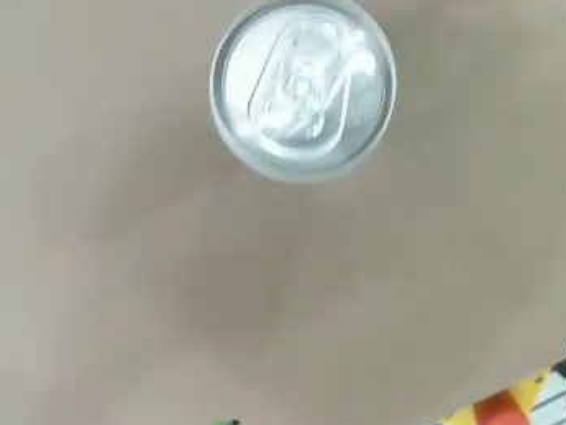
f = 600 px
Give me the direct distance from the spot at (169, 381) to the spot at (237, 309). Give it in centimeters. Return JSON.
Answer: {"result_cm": 6.6}
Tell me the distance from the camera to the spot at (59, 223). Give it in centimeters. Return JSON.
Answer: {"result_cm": 31.8}
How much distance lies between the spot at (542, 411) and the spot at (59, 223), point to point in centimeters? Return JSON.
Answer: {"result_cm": 43.1}
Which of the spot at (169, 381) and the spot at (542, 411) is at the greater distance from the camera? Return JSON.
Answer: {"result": "spot at (542, 411)"}
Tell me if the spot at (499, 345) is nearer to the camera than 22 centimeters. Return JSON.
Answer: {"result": false}
